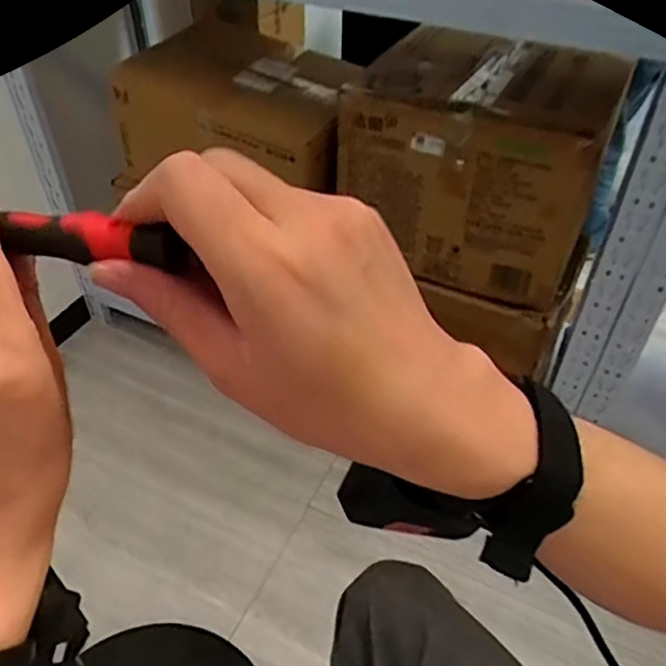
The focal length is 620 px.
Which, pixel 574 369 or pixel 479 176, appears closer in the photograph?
pixel 479 176

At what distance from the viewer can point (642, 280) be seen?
0.884 m

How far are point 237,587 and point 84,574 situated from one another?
299mm

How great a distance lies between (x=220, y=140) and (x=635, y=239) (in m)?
0.644

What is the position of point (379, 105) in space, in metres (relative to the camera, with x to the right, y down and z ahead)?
(0.068, -0.330, 0.907)

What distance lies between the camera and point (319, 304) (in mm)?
182

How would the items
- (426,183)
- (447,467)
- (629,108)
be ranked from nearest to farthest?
(447,467) < (426,183) < (629,108)

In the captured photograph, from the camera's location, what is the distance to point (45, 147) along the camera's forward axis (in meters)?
1.303

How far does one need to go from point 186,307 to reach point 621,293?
0.840m

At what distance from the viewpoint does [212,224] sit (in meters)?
0.179

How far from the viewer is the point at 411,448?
211 millimetres

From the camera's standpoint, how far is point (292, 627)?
110.4cm

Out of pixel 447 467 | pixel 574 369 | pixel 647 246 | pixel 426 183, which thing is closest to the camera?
pixel 447 467

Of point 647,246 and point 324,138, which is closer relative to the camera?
point 647,246

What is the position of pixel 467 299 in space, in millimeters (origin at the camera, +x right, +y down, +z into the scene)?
(218, -55, 1015)

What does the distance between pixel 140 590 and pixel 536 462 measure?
1.110m

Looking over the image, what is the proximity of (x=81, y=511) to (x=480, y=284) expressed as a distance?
35.23 inches

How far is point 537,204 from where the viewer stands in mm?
858

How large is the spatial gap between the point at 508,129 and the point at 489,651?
0.629 m

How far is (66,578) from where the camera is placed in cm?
117.7

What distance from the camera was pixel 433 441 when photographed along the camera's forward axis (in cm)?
21.0

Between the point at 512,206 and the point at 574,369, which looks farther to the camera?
the point at 574,369

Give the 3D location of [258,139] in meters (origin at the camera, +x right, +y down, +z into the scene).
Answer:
(-0.118, -0.305, 0.984)
